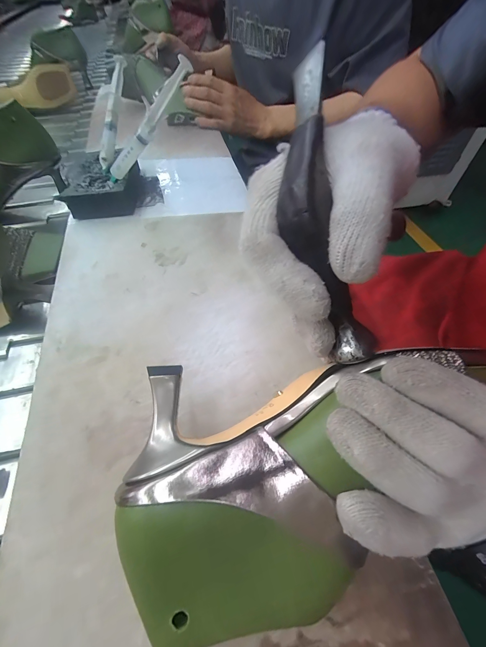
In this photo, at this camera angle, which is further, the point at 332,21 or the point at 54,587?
the point at 332,21

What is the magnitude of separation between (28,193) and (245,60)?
0.566 metres

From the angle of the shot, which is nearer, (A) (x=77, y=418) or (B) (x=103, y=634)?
(B) (x=103, y=634)

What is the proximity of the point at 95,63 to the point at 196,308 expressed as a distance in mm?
1249

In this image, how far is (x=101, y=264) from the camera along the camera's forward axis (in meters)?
0.314

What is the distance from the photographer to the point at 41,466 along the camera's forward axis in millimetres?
192

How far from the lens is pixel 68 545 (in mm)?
167

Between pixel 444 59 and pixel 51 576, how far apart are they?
1.663 feet

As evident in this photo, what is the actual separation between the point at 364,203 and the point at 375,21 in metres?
0.597

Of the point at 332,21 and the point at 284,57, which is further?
the point at 284,57

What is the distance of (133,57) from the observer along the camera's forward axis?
0.553 m

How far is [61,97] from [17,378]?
0.884m

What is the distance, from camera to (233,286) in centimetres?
29.4

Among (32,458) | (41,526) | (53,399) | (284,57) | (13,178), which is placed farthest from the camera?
(284,57)

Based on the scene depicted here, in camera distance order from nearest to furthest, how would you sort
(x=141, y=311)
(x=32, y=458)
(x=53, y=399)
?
(x=32, y=458) → (x=53, y=399) → (x=141, y=311)

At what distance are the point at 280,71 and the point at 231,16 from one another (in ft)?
0.696

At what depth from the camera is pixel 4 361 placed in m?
0.302

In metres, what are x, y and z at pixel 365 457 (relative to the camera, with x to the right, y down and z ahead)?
(0.057, 0.062, 0.128)

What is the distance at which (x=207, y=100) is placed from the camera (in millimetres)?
529

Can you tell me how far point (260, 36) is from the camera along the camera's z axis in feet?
1.940

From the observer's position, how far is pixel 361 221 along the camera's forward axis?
4.97 inches

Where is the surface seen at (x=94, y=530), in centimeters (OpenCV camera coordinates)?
(-9.2, 12.9, 17.1)

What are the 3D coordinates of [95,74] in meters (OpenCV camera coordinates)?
(-0.557, -0.940, 1.040)
